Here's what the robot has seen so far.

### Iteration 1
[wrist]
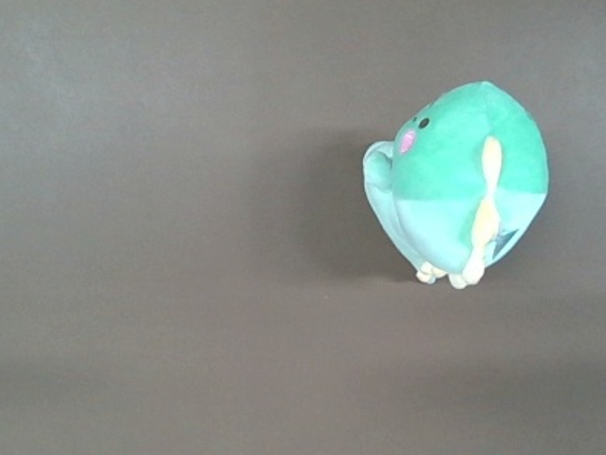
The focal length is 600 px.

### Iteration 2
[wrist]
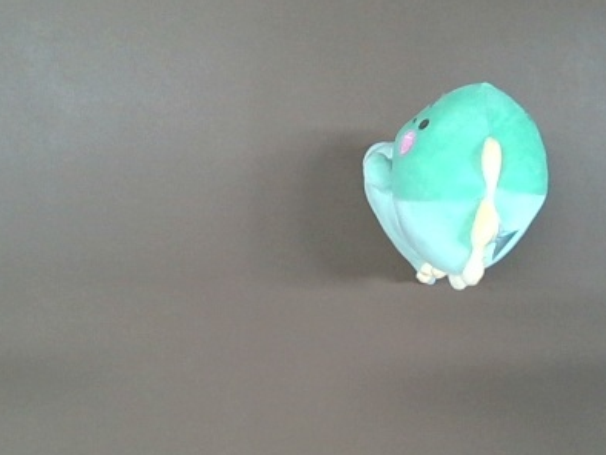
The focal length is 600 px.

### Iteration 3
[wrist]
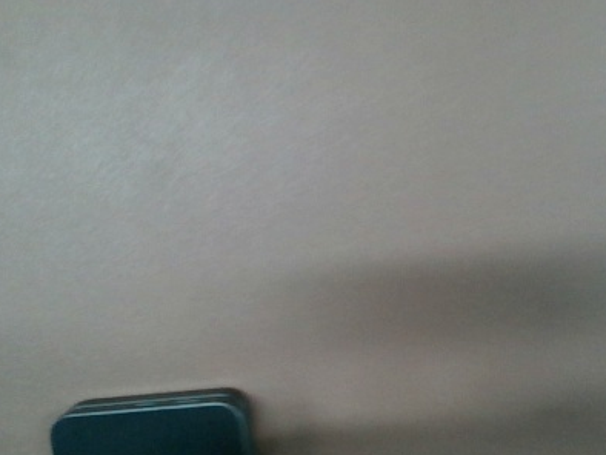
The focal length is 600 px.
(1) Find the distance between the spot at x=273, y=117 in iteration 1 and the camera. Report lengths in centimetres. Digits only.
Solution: 54.6
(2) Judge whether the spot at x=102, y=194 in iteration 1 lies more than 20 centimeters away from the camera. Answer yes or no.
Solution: Yes.
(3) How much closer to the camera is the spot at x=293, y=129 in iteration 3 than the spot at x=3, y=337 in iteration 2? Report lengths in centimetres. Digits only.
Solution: 35.5
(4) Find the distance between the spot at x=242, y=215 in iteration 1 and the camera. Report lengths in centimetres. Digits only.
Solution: 55.5
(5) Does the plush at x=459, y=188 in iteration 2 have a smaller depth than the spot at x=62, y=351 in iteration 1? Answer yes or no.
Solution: Yes.
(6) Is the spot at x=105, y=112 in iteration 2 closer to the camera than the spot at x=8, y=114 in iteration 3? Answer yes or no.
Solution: No.
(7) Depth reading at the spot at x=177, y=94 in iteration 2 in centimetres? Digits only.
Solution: 54.7
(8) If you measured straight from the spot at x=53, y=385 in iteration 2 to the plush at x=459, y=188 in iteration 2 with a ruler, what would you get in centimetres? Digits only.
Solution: 43.5
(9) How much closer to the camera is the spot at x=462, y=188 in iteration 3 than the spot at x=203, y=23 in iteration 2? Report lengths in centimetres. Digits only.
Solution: 32.8
